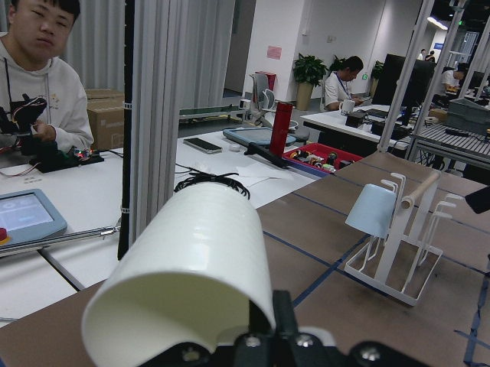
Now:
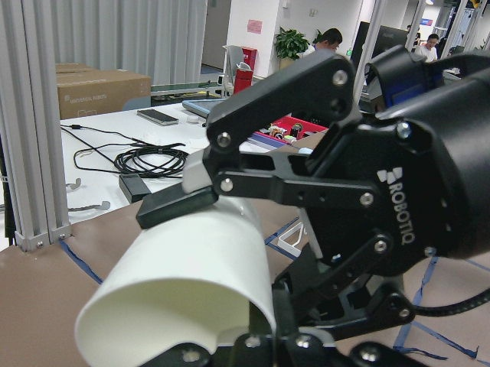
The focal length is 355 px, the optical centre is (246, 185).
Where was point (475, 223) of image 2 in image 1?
moved
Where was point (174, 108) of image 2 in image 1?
[215, 136]
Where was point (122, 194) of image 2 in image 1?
hidden
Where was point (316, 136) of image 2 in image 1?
[355, 164]
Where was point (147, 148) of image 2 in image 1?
[201, 176]
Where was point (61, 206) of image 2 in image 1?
hidden
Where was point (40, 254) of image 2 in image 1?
hidden
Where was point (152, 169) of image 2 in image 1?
hidden
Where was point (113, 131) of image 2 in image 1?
hidden
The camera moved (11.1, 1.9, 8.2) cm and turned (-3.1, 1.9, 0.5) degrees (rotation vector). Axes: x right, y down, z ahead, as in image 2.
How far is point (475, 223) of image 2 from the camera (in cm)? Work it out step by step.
In image 1: it moved, so can't triangulate
Estimated depth ≈ 13.3 cm
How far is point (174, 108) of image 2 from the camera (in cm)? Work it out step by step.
In image 1: (215, 136)
Lens distortion: small
Without the rotation = (215, 136) rotated by (3.1, -1.9, -0.5) degrees = (202, 116)
Shift in x = 202 − 174 = 28 px
Pixels from centre = 202 − 246 = -44 px
Depth = (focal length × move right − pixels from centre × move ahead) / shift = (355 × 11.1 − (-44) × 8.2) / 28 = (3940.5 − (-360.8)) / 28 = 4301.3 / 28 = 153.6 cm
